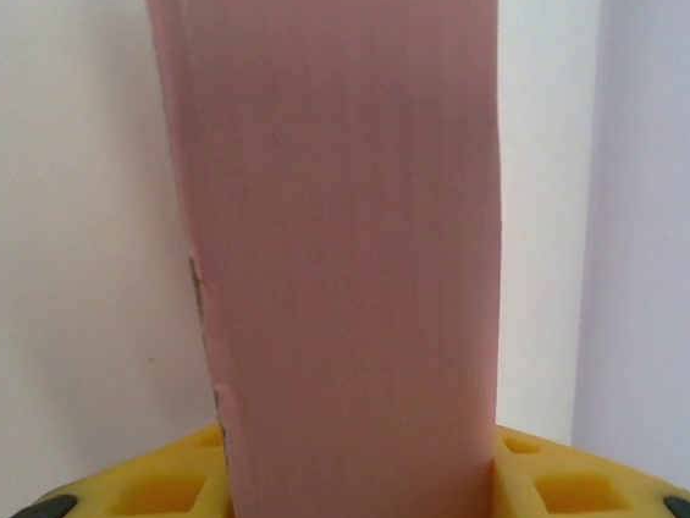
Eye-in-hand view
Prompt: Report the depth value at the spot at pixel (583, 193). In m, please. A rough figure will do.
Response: 0.39 m.

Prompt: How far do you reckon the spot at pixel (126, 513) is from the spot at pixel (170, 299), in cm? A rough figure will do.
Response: Somewhere around 8 cm.

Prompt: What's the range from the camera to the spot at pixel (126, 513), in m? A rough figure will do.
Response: About 0.07 m from the camera.

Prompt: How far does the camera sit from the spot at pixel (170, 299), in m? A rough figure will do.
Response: That's 0.14 m.

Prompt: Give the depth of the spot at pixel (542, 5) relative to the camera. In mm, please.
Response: It's roughly 276 mm from the lens.

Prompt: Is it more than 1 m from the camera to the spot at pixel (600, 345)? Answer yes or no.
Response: no

